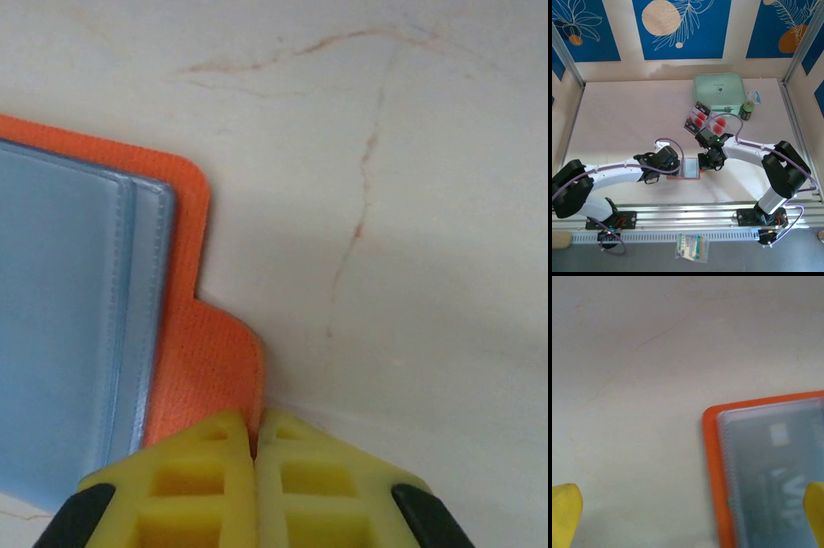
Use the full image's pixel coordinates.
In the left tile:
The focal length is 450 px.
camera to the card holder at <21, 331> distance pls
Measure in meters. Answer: Depth: 0.102m.
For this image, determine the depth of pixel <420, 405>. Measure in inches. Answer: Pixel <420, 405> sits about 3.9in away.
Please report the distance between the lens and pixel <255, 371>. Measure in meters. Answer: 0.099m, roughly.
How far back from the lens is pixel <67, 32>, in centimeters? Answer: Its depth is about 8.3cm.
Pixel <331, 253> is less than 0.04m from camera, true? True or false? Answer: False
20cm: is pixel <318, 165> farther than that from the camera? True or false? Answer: False
